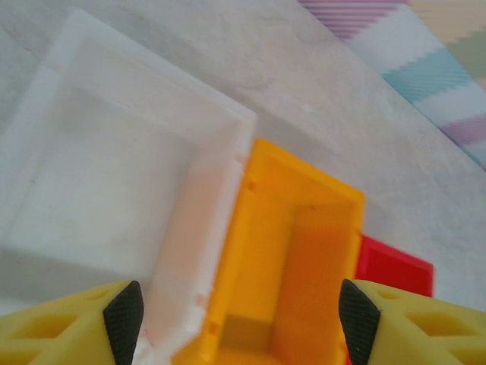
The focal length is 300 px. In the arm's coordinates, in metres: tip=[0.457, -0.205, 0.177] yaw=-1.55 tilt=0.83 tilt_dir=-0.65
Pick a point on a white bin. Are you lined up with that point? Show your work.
White bin: pixel (117, 140)
Where the gripper would land if lowered straight down: (123, 261)
Gap right in the image ≈ -0.010 m
Gap up in the image ≈ 0.090 m
Image right, in the arm's axes = (cos(yaw), sin(yaw)) = (cos(-1.55), sin(-1.55)) = (0.021, -1.000)
Image up, in the arm's axes = (-sin(yaw), cos(yaw)) = (1.000, 0.021)
Move = gap right × image right + gap up × image up = -0.010 × (0.021, -1.000) + 0.090 × (1.000, 0.021) = (0.090, 0.012) m
Target = tip + move = (0.457, -0.205) + (0.090, 0.012) = (0.547, -0.193) m
Length of the move = √(0.090² + 0.012²) = 0.091 m
Lined up (within 0.02 m)? 0.091 ≥ 0.02, so no
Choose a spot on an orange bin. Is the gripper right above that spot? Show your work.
Orange bin: pixel (291, 250)
Where the gripper would land if lowered straight down: (123, 261)
Gap right in the image ≈ 0.157 m
Gap up in the image ≈ 0.002 m
Image right, in the arm's axes = (cos(yaw), sin(yaw)) = (cos(-1.55), sin(-1.55)) = (0.021, -1.000)
Image up, in the arm's axes = (-sin(yaw), cos(yaw)) = (1.000, 0.021)
Move = gap right × image right + gap up × image up = 0.157 × (0.021, -1.000) + 0.002 × (1.000, 0.021) = (0.005, -0.157) m
Target = tip + move = (0.457, -0.205) + (0.005, -0.157) = (0.462, -0.362) m
Length of the move = √(0.005² + (-0.157)²) = 0.157 m
Lined up (within 0.02 m)? 0.157 ≥ 0.02, so no
